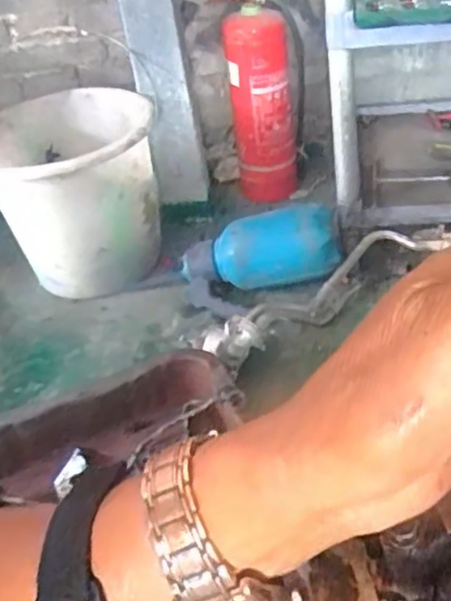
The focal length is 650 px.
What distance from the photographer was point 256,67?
1234mm

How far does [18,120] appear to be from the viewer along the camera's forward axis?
1.23 meters

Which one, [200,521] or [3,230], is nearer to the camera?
[200,521]

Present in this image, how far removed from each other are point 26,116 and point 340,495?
3.870ft

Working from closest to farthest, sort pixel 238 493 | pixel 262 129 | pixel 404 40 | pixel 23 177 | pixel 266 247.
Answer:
pixel 238 493 → pixel 404 40 → pixel 23 177 → pixel 266 247 → pixel 262 129

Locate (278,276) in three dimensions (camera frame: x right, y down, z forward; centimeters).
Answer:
(9.4, -4.5, 114.3)

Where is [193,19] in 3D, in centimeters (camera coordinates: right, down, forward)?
(-6.7, -57.7, 127.0)

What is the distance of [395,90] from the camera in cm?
97.0

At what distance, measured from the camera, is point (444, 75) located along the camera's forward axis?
35.92 inches

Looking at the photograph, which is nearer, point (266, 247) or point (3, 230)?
point (266, 247)

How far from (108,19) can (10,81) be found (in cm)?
25.4

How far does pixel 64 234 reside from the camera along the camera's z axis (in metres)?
1.10

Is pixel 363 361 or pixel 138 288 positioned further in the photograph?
pixel 138 288

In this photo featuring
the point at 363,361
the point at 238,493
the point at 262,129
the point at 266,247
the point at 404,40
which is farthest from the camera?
the point at 262,129

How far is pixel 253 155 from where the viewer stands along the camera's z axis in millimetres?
1341

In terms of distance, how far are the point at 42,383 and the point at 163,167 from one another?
0.49m

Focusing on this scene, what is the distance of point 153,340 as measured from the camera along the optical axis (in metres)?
1.13

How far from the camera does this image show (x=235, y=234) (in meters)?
1.15

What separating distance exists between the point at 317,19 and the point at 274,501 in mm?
1248

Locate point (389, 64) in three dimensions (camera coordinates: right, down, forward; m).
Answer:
(0.247, -0.358, 0.924)

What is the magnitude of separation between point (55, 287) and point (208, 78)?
57.8 centimetres

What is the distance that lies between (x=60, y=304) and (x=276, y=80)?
59.2 centimetres

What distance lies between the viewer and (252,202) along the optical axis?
4.722 feet
